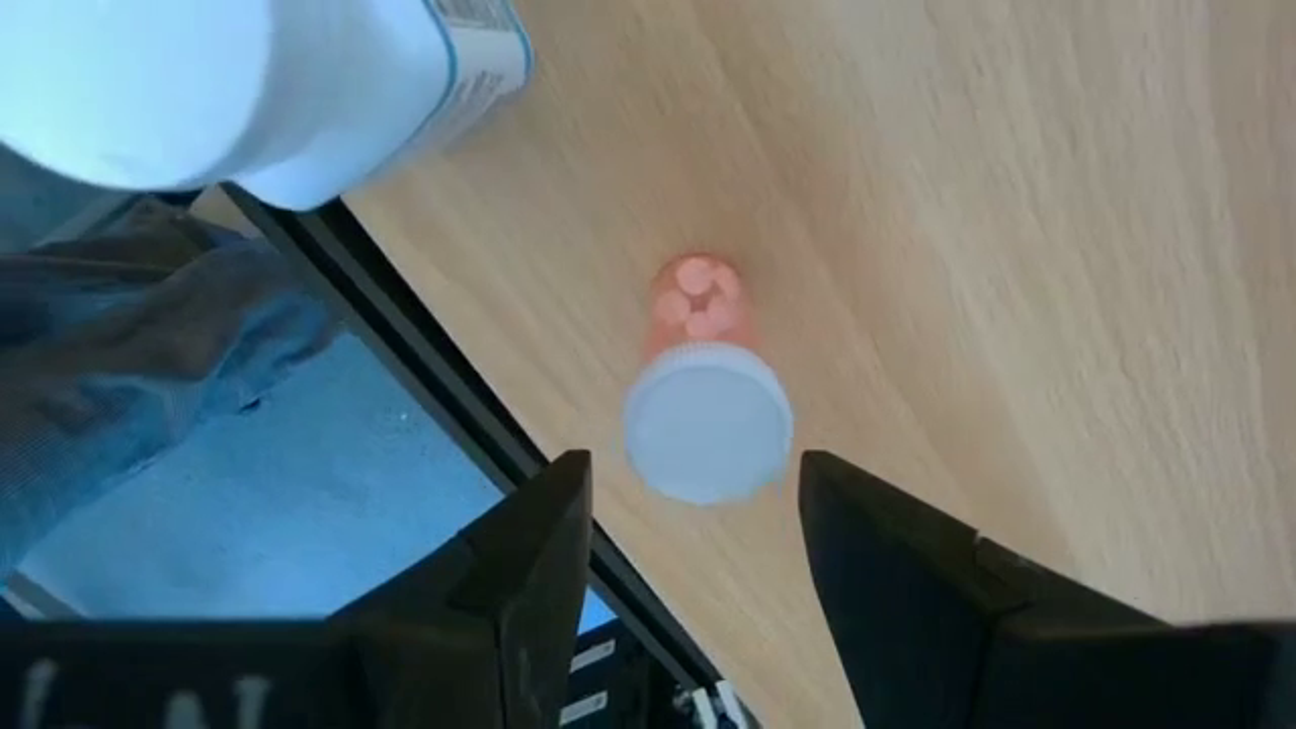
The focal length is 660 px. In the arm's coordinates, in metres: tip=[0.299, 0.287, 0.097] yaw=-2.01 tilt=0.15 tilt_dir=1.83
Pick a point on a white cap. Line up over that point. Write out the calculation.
White cap: pixel (709, 408)
Where the gripper would land: (711, 476)
Error right in the picture ≈ -0.001 m
Error up in the picture ≈ 0.015 m
Picture right, in the arm's axes = (cos(yaw), sin(yaw)) = (cos(-2.01), sin(-2.01)) = (-0.425, -0.905)
Picture up, in the arm's axes = (-sin(yaw), cos(yaw)) = (0.905, -0.425)
Move = error right · picture right + error up · picture up = -0.001 · (-0.425, -0.905) + 0.015 · (0.905, -0.425) = (0.014, -0.005) m
Goal = tip + move = (0.299, 0.287) + (0.014, -0.005) = (0.313, 0.282) m
Distance to move = √(0.014² + (-0.005)²) = 0.015 m
Lined up before moving (within 0.02 m)? 0.015 < 0.02, so yes
